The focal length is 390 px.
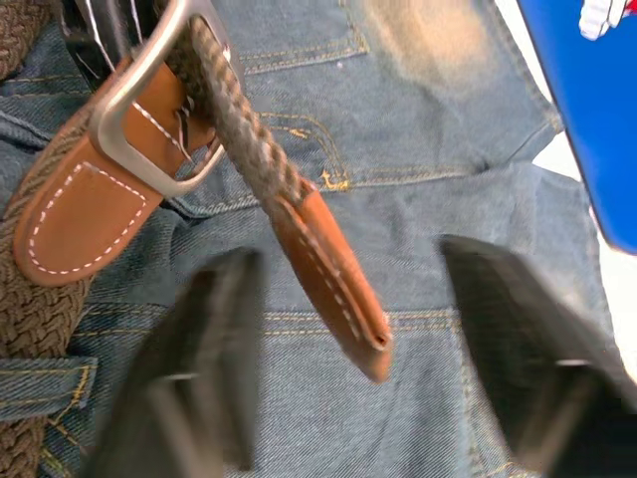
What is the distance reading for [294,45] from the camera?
0.22m

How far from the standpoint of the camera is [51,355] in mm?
97

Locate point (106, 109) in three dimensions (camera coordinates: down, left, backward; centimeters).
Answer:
(-2.5, 4.1, -7.5)

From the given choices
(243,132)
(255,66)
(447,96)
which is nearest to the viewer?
(243,132)

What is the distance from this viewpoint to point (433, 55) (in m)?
0.30

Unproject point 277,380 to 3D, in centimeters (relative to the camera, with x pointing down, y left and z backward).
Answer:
(5.7, 1.6, -15.5)

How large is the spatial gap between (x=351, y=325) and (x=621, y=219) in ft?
1.35

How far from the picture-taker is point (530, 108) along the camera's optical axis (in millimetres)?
366

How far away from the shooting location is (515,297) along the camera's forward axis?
6.9 cm

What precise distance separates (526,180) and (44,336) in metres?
0.31

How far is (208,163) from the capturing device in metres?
0.11

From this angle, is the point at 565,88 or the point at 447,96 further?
the point at 565,88

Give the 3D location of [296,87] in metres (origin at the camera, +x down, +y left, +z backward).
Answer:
(-0.079, 0.012, -0.207)

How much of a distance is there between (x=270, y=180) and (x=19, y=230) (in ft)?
0.17

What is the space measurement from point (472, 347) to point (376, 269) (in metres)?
0.12

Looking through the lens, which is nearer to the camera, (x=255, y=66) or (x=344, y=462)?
(x=344, y=462)

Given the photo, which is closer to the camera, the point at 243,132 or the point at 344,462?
the point at 243,132

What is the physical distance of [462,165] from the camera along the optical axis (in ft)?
0.87

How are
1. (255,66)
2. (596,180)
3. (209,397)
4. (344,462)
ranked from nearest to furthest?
(209,397)
(344,462)
(255,66)
(596,180)

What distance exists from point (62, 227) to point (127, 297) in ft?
0.19

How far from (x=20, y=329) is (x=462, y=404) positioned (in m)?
0.19

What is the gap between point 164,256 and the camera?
0.14 m

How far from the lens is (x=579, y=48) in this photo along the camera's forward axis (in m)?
0.39
